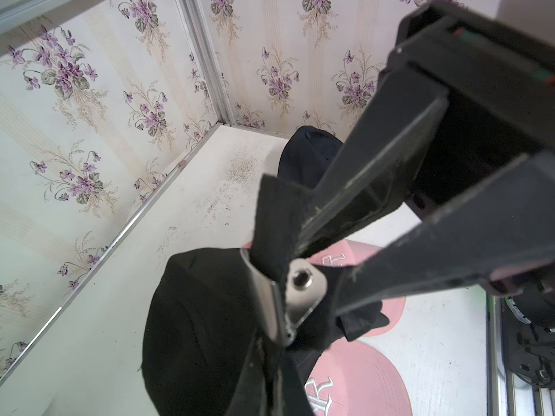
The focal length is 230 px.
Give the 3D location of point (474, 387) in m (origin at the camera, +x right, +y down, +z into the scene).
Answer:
(0.275, 0.235, 0.336)

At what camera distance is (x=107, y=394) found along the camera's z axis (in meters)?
0.38

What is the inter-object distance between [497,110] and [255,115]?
75.5cm

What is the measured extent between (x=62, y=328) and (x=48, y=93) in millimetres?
411

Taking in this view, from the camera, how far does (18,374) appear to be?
1.330 ft

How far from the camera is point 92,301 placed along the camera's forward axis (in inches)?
18.38

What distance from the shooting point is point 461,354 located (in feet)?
1.18

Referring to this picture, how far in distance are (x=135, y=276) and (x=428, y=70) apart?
1.857 feet

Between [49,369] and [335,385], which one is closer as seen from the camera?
[335,385]

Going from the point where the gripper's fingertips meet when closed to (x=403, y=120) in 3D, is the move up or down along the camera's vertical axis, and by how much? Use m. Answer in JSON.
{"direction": "up", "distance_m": 0.075}

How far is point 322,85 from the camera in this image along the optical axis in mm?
598

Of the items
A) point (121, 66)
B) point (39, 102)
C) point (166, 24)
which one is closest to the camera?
point (39, 102)

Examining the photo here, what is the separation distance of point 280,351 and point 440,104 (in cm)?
8.7

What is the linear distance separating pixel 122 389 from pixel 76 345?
0.436 feet

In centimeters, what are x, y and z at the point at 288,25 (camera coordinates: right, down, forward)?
(2.3, -39.1, 52.9)

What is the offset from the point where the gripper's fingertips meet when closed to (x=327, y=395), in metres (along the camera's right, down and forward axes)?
(0.075, 0.207, 0.249)

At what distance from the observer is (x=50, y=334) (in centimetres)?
43.8

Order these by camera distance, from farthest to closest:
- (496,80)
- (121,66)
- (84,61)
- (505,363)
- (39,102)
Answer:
(121,66) → (84,61) → (39,102) → (505,363) → (496,80)

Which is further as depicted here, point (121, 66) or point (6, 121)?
point (121, 66)

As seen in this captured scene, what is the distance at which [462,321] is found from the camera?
1.249ft

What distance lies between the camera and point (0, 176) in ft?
1.21

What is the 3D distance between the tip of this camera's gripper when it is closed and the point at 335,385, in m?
0.33

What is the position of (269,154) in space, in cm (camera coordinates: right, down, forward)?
(-2.5, -13.8, 64.5)

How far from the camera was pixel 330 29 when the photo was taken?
0.50 meters

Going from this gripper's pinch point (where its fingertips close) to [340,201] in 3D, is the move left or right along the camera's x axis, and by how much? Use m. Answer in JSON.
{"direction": "right", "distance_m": 0.024}

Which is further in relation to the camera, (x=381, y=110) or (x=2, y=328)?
(x=2, y=328)

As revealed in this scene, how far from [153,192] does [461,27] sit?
696 mm
